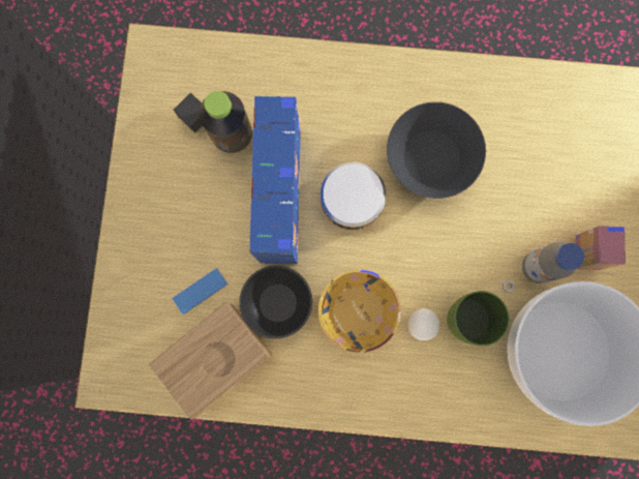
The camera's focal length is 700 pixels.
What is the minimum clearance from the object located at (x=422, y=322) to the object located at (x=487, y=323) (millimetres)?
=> 11 millimeters
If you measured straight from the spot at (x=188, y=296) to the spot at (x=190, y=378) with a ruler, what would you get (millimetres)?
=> 117 millimeters
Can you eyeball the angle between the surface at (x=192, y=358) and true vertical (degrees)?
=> 90°
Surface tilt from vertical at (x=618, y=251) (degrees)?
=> 90°
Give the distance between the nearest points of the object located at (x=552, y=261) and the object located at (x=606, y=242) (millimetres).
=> 27 millimeters
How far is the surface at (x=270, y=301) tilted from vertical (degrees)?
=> 90°
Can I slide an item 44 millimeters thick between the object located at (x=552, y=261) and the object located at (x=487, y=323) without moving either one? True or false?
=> true
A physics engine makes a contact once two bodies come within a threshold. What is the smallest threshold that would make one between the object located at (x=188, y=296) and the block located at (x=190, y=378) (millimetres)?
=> 25 millimeters
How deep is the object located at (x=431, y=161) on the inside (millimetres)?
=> 41 millimeters
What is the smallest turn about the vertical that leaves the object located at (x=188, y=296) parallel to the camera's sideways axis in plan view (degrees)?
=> 34°
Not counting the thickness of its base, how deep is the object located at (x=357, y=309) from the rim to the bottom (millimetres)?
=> 43 millimeters
